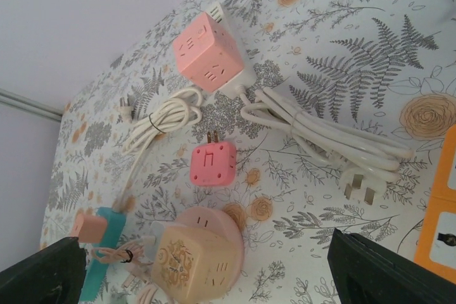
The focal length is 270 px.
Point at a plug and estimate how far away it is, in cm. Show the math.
Position in the image: (212, 172)
Opposite edges: (213, 142), (213, 185)
Size in the image = 185 - 142 = 43 px
Real size ≈ 5.7 cm
Distance from the camera = focal length * real size / size in the image = 270 * 5.7 / 43 = 35.8 cm
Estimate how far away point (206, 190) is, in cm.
36.5
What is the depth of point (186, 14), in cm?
51.8
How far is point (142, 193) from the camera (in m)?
0.46
